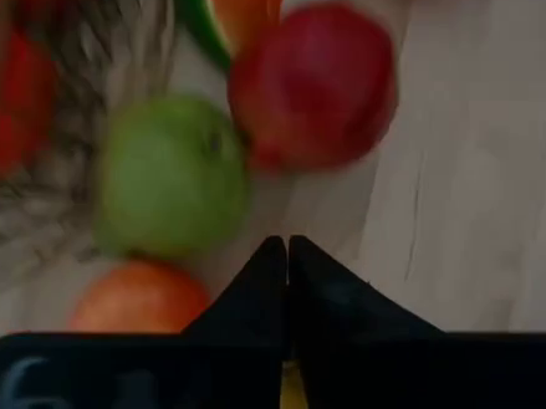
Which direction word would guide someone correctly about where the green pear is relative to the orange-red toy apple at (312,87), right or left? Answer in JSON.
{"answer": "left"}
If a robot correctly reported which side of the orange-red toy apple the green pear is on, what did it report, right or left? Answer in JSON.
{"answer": "left"}
